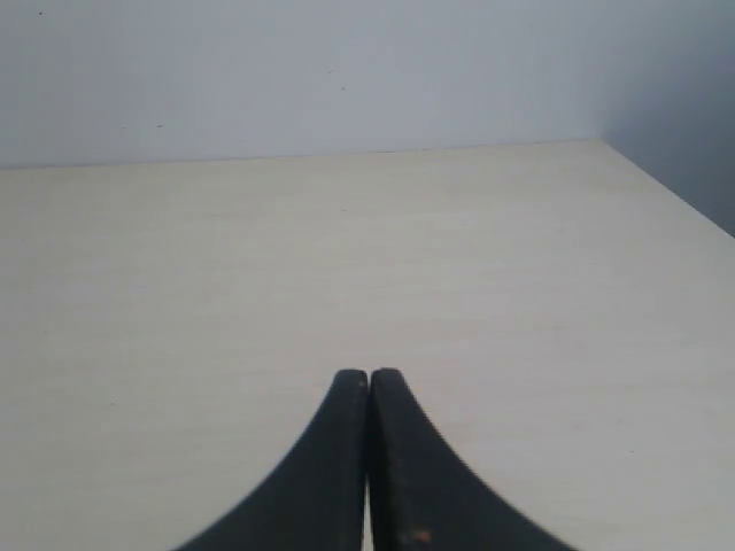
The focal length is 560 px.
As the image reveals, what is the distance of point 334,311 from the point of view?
1.383 ft

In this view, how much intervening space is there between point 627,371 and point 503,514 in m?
0.346

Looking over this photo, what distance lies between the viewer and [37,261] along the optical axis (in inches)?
18.58

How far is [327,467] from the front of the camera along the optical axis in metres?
0.079

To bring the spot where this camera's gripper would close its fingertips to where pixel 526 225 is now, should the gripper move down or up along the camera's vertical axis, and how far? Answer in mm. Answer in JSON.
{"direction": "up", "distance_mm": 58}

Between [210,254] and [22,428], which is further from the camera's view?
[210,254]

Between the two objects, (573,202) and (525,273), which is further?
(573,202)

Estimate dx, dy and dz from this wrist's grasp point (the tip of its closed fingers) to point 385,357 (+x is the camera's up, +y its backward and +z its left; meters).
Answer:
(-0.038, -0.262, -0.014)

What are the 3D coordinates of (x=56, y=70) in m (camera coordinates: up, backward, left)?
(0.183, -0.571, 0.308)

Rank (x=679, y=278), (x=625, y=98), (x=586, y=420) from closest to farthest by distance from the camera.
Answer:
(x=586, y=420) < (x=679, y=278) < (x=625, y=98)

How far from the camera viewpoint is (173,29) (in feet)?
1.840

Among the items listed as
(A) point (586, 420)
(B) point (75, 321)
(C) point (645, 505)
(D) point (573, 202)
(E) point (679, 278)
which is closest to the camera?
(C) point (645, 505)

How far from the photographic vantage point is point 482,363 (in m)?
0.377

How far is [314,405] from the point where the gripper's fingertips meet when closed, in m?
0.237

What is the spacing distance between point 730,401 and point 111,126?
606 mm

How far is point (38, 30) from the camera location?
54.7 centimetres

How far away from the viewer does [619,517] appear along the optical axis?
28.9cm

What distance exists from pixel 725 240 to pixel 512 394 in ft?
0.974

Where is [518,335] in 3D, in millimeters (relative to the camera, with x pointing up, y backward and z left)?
(-58, -402, -108)

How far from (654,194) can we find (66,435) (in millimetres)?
561

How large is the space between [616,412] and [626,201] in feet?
0.970

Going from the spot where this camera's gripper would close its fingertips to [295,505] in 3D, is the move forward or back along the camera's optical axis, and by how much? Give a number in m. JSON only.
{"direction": "back", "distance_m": 0.050}

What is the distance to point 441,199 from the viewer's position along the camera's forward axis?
573mm

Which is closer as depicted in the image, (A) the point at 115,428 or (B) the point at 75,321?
(A) the point at 115,428

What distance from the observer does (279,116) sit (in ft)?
2.061

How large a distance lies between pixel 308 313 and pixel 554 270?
208mm

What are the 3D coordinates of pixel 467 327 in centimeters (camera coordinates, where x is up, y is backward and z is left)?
(-5.4, -40.8, -7.4)
